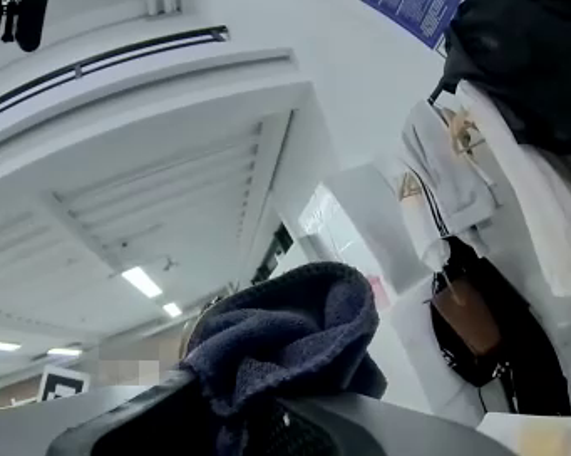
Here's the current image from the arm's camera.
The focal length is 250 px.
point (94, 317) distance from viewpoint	3.43 m.
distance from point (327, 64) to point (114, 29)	2.60 m.
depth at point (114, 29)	2.08 m.
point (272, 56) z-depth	1.57 m.
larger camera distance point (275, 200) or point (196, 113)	Point (275, 200).
